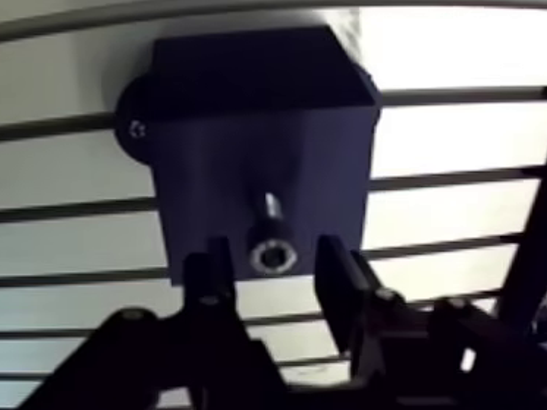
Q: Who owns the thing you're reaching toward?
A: Can't tell from the photo
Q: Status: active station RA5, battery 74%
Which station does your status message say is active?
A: RA5
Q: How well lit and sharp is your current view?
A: The image is blurry, with a bright background leaving the objects in front dark.
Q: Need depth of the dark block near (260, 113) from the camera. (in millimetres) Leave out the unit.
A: 173
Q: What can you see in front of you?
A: A dark boxy object with a round-ended metal peg, horizontal bars and dark gripper fingers
